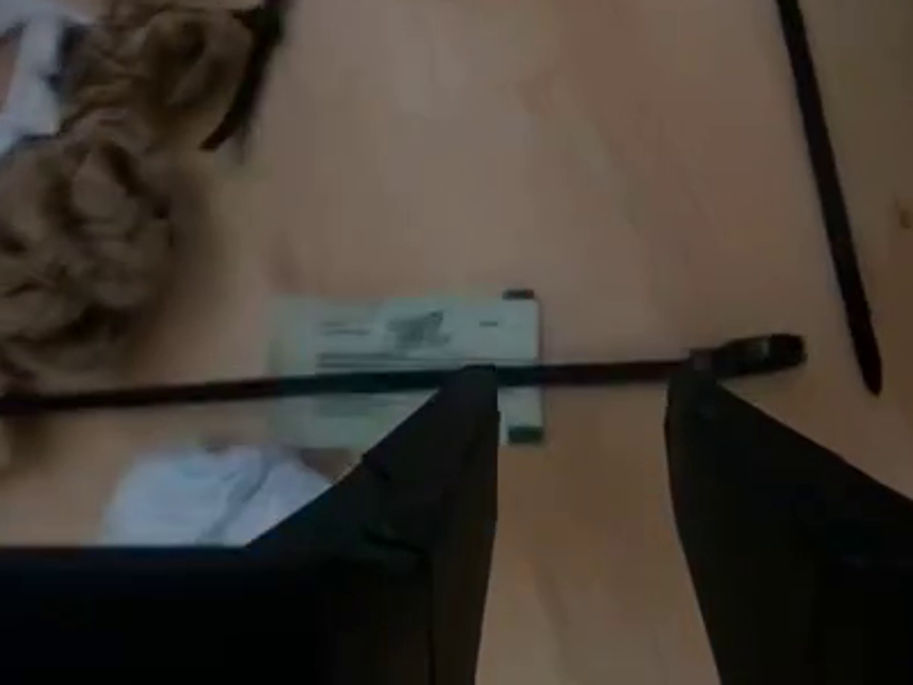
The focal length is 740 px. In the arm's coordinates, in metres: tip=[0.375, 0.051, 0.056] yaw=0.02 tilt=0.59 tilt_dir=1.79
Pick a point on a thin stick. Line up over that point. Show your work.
Thin stick: at (227, 393)
Going straight down, the gripper lands at: (584, 415)
Offset right in the picture ≈ -0.083 m
Offset up in the picture ≈ 0.005 m
Picture right, in the arm's axes = (cos(yaw), sin(yaw)) = (cos(0.02), sin(0.02)) = (1.000, 0.020)
Picture up, in the arm's axes = (-sin(yaw), cos(yaw)) = (-0.020, 1.000)
Move = offset right × picture right + offset up × picture up = -0.083 × (1.000, 0.020) + 0.005 × (-0.020, 1.000) = (-0.083, 0.003) m
New position = tip + move = (0.375, 0.051) + (-0.083, 0.003) = (0.292, 0.054) m
Distance to move = √((-0.083)² + 0.003²) = 0.083 m
Lined up to begin with (within 0.02 m)? 0.083 ≥ 0.02, so no
